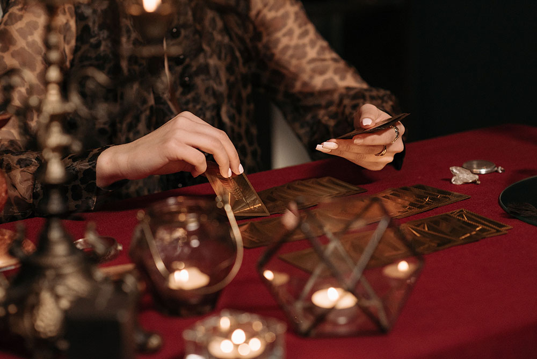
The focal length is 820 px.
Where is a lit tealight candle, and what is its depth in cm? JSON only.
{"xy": [333, 298], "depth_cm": 67.8}
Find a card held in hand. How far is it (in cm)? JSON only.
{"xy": [376, 127], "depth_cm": 99.6}
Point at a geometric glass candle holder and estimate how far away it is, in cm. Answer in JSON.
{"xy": [341, 271], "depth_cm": 66.9}
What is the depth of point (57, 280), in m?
0.63
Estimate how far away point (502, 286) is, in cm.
72.3
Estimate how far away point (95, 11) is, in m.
1.31
